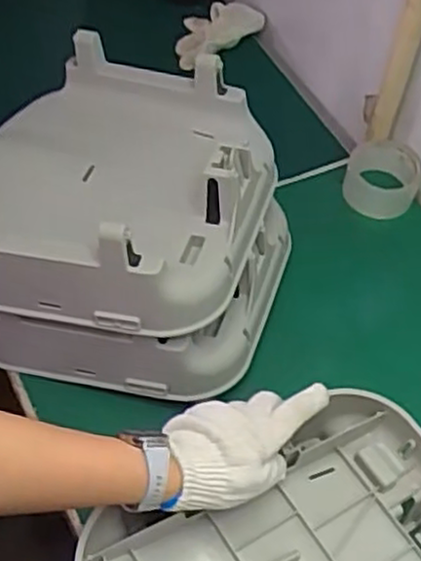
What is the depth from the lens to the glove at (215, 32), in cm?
107.8
